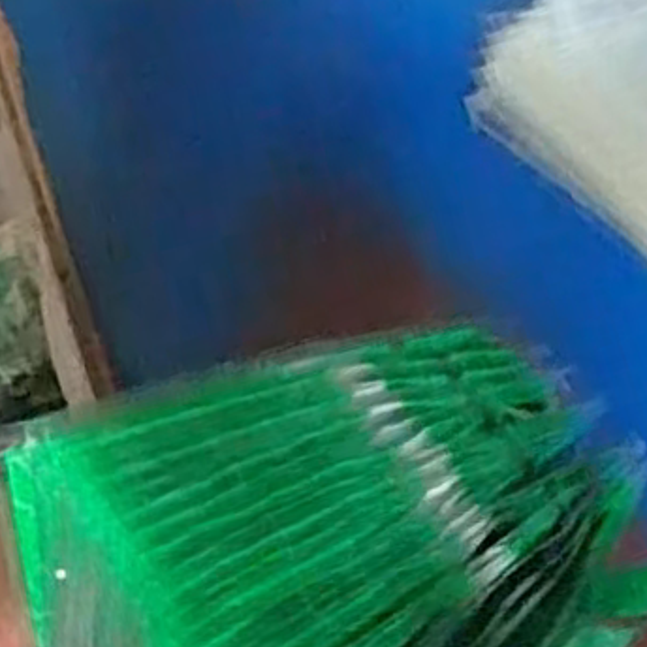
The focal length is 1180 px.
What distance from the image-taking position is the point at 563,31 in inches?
24.58

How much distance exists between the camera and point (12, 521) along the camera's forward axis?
28.5 centimetres

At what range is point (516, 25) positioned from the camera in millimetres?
628

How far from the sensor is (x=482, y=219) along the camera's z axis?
57.0 centimetres

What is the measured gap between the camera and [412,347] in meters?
0.317

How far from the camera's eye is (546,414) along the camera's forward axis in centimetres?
30.9

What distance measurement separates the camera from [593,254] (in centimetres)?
54.8

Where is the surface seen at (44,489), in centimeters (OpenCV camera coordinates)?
(-6.6, 3.9, 28.2)

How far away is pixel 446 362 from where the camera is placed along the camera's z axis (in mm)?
315

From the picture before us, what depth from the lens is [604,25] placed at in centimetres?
63.3
